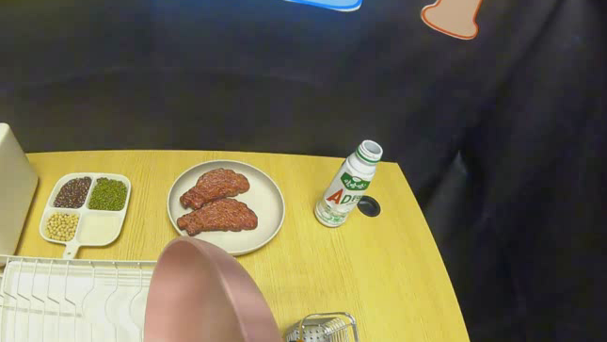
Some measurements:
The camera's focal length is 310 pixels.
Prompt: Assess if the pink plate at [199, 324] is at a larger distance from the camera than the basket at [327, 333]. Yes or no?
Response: No

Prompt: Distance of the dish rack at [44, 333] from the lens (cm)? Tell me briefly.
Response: It's about 25.3 cm away.

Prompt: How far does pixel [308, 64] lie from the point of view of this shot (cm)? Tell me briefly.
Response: Maybe 53.3 cm.

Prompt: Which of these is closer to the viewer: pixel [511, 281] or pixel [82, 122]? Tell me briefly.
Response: Closer: pixel [82, 122]

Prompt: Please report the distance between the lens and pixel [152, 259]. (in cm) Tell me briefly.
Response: Maybe 40.9 cm.

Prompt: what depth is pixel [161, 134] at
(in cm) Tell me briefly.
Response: It's roughly 58.1 cm from the lens.

